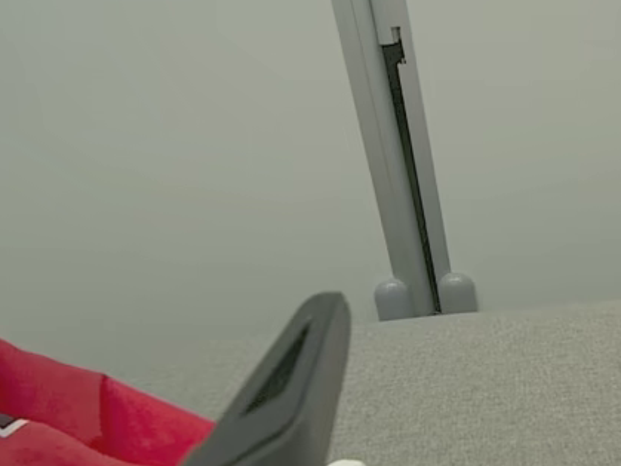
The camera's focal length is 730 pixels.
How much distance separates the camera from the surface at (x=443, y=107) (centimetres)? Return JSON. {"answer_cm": 72}
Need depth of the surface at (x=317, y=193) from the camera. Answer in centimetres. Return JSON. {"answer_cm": 79}
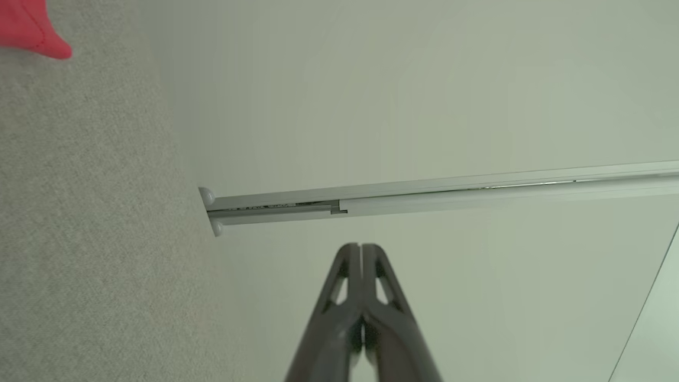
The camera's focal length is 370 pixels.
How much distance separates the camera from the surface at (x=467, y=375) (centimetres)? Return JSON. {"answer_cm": 102}
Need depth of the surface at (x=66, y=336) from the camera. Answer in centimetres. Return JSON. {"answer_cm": 19}
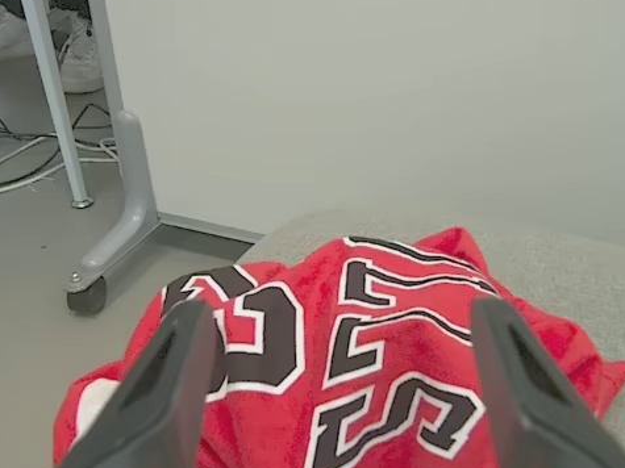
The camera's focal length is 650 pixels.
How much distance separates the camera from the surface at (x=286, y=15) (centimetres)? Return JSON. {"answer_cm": 80}
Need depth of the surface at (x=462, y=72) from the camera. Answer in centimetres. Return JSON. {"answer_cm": 75}
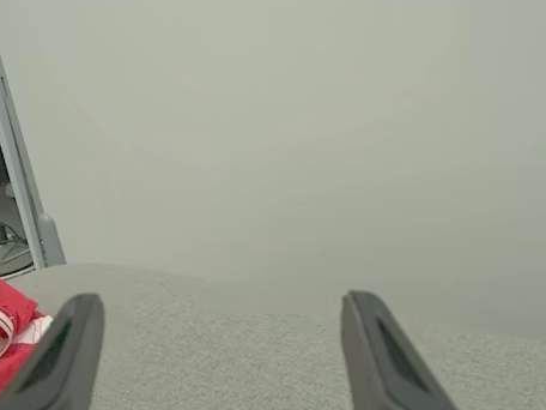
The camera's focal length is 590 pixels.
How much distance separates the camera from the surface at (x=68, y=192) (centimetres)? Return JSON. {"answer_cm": 107}
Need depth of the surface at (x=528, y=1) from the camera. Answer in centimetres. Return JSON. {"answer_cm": 61}
